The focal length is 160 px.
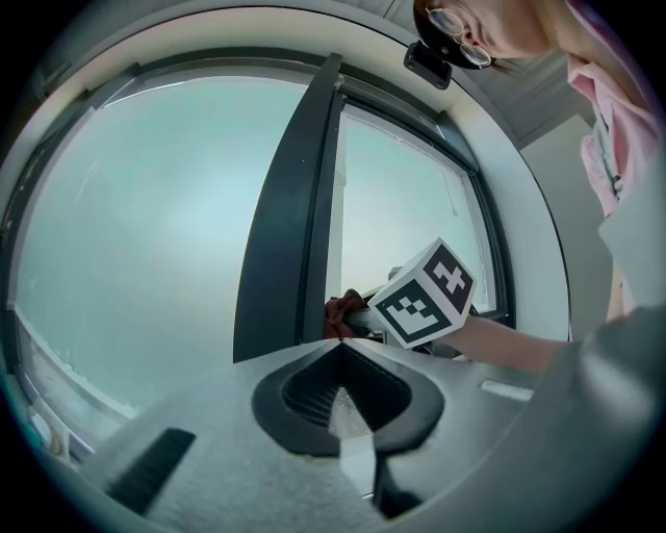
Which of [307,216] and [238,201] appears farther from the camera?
[238,201]

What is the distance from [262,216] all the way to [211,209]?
0.587 feet

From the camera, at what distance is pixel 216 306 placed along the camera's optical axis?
0.243 meters

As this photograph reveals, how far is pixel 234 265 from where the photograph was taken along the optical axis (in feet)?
0.876

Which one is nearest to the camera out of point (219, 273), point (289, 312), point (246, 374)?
point (246, 374)

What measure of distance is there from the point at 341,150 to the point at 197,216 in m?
0.432

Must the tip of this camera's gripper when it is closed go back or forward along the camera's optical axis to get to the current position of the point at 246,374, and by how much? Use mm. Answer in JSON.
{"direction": "back", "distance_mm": 50}

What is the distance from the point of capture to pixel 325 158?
29.5 cm

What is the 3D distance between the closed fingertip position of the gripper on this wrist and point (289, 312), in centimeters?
10.4

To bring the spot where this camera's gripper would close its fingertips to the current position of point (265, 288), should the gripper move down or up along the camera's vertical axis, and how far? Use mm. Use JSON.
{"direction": "up", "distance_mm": 23}

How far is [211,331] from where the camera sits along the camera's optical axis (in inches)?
9.04

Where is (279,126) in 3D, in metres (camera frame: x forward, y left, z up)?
(0.358, 0.171, 0.404)

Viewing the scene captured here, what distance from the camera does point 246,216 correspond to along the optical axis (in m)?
0.290

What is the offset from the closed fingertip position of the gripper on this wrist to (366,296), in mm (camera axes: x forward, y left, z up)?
(150, -41, 0)

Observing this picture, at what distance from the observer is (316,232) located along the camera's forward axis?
0.254m

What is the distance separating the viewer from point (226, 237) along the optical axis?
27.0 centimetres

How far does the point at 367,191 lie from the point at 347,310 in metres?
0.349

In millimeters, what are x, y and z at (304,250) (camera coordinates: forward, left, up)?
(220, 47, 20)

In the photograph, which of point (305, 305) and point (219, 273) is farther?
point (219, 273)

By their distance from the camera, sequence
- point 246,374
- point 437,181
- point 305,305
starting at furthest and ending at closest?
point 437,181 → point 305,305 → point 246,374

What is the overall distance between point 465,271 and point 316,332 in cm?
20.3

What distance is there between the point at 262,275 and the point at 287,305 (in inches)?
1.94

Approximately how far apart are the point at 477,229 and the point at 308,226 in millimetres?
832

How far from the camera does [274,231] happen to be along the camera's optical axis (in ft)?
0.666

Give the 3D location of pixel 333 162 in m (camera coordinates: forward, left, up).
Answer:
(0.299, 0.009, 0.214)

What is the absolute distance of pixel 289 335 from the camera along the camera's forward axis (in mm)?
182

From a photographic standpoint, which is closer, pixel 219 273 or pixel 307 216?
pixel 307 216
